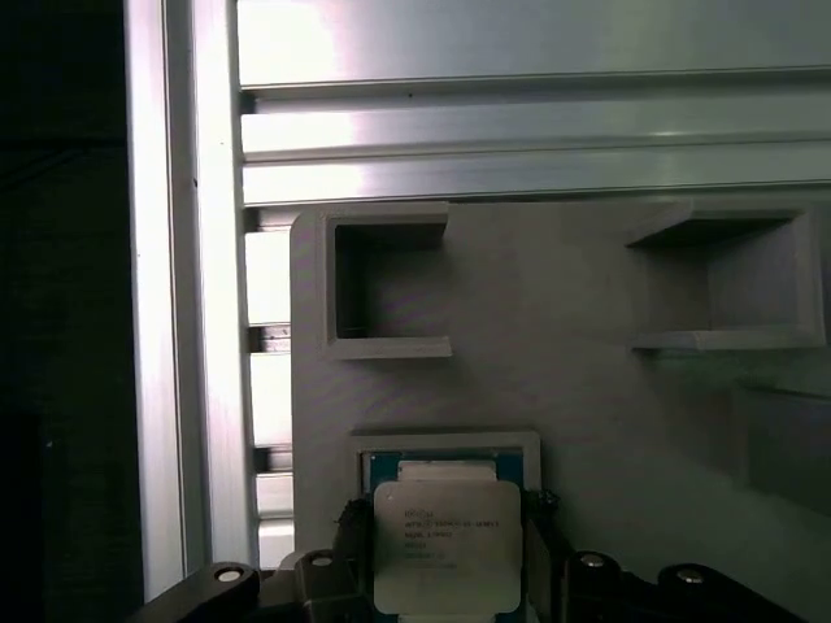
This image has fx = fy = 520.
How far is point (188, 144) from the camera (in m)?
0.172
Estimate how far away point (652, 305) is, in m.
0.166
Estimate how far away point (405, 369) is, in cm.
16.5
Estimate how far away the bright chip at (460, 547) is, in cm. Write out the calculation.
Real span ≈ 4.1 cm
Edges: (375, 547), (521, 547)
Span in the image = 521 − 375 = 146 px
Depth = focal length × real span ÷ span in the image = 520 × 4.1 ÷ 146 = 14.6 cm
